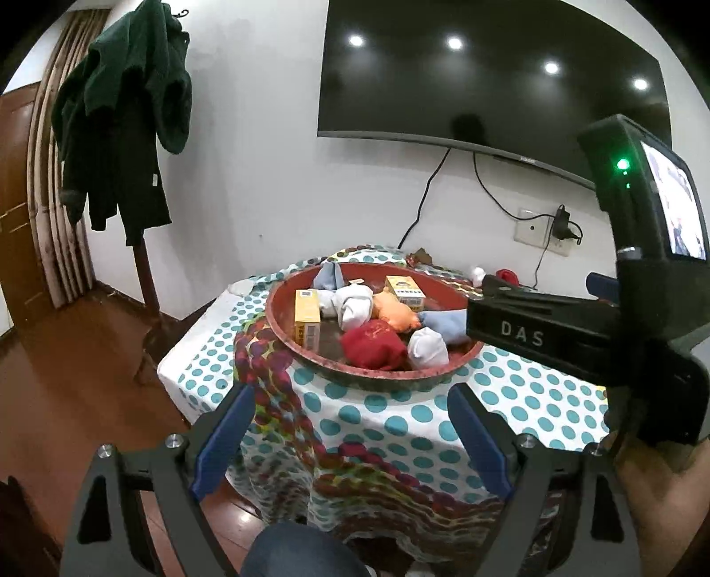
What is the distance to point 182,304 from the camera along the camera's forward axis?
1.18 m

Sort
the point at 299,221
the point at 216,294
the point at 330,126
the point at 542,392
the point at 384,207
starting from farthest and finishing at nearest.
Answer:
the point at 216,294 → the point at 299,221 → the point at 384,207 → the point at 330,126 → the point at 542,392

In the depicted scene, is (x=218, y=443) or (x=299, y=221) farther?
(x=299, y=221)

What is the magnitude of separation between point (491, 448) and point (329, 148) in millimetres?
757

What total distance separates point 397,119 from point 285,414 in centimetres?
59.7

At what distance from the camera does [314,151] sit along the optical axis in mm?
666

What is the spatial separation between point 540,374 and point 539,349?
1.052 ft

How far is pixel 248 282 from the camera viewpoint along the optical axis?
0.79 meters

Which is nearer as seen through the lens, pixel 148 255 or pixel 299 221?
pixel 299 221

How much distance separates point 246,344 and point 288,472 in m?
0.27

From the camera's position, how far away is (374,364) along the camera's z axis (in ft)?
0.97

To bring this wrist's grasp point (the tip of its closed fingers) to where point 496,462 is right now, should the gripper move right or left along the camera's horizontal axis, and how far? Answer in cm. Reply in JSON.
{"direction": "right", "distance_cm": 4.7}

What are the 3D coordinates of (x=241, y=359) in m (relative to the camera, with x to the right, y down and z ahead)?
(-0.151, 0.073, 0.351)

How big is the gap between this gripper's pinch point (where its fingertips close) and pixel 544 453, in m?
0.09

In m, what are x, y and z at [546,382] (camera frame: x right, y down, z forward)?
(0.281, 0.109, 0.308)

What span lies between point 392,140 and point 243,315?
57.1cm

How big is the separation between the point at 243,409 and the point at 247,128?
2.931ft

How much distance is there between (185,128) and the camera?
622mm

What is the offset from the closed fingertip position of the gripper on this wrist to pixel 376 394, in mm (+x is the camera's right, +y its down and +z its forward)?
(30, 62, 160)

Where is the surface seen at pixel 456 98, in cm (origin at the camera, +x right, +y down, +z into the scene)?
(22.1, -43.3, 41.3)

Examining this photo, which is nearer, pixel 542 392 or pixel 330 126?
pixel 542 392

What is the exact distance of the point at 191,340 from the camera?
1.858 feet

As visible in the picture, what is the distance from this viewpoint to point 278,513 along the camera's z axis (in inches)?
19.47

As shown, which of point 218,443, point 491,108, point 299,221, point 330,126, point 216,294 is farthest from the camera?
point 216,294

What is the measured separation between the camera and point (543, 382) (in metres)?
0.31

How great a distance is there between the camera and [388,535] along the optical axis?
46.5cm

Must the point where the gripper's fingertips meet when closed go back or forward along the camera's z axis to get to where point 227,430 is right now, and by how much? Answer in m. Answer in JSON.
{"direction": "back", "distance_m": 0.045}
